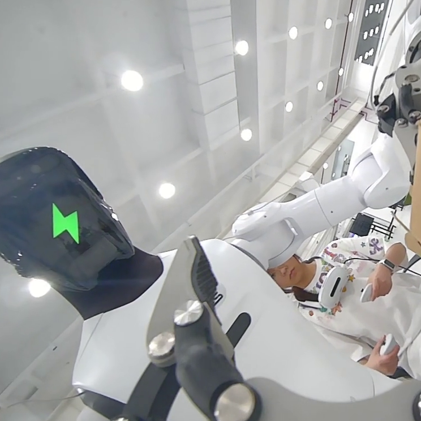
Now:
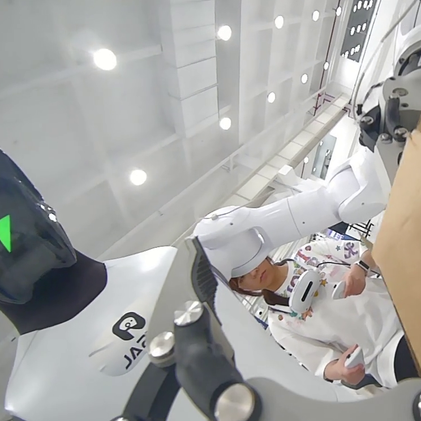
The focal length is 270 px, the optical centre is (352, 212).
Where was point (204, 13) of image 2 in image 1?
[222, 30]
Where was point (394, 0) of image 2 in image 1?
[404, 0]
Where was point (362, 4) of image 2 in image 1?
[373, 8]
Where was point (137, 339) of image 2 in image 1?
hidden
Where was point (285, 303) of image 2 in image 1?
[315, 299]
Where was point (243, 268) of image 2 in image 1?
[278, 258]
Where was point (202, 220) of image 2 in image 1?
[239, 217]
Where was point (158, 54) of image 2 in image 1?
[180, 73]
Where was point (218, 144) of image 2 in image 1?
[240, 155]
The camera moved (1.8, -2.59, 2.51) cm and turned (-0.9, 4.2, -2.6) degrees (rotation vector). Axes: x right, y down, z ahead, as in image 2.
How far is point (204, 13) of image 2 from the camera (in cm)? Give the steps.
Same point in image 1: (222, 30)
Lens distortion: too large to triangulate
Estimated depth ≈ 386.8 cm
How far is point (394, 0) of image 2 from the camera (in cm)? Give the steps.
Same point in image 1: (404, 0)
Lens distortion: too large to triangulate
Estimated depth ≈ 525.3 cm
